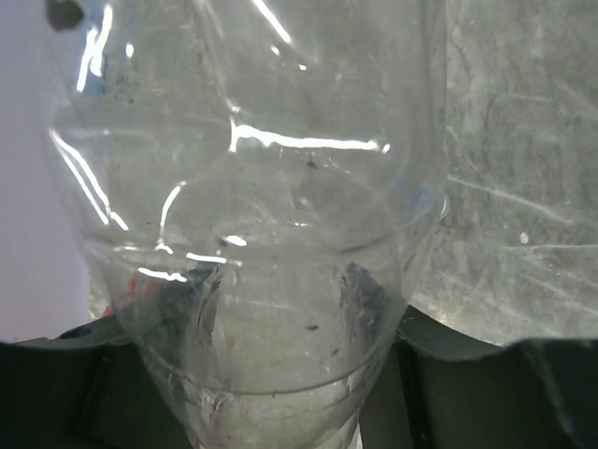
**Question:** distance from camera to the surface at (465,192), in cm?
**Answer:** 30.1 centimetres

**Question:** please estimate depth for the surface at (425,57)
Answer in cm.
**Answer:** 32.2 centimetres

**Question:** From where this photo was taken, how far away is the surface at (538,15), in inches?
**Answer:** 11.0 inches

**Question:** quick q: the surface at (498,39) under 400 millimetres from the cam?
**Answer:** yes

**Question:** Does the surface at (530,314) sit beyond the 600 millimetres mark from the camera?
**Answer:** no

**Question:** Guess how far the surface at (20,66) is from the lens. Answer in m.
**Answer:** 0.481 metres

